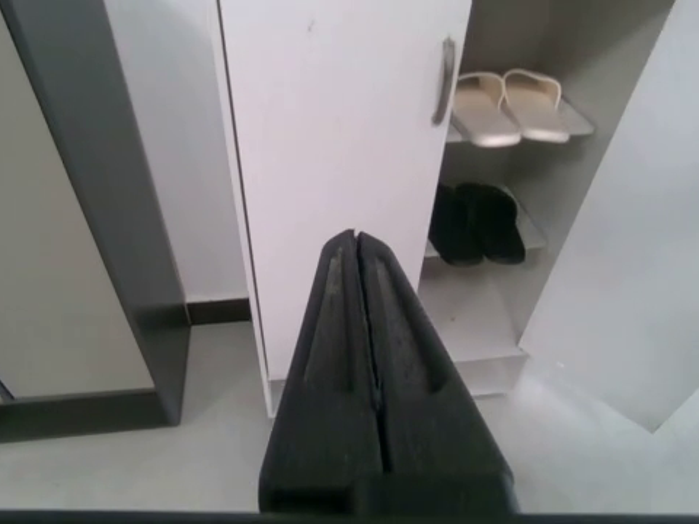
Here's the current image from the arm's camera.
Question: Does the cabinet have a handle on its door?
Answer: Yes, it does.

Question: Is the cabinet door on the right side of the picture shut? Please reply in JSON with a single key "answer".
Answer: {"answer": "no"}

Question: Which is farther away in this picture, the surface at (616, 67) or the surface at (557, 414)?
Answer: surface at (557, 414)

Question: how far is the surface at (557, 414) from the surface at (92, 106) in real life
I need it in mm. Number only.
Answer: 1008

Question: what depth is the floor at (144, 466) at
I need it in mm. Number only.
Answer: 866

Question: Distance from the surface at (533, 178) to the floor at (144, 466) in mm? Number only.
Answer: 892

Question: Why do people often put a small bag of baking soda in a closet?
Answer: Baking soda helps absorb unpleasant smells.

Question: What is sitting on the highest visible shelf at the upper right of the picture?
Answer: A pair of light-colored slippers

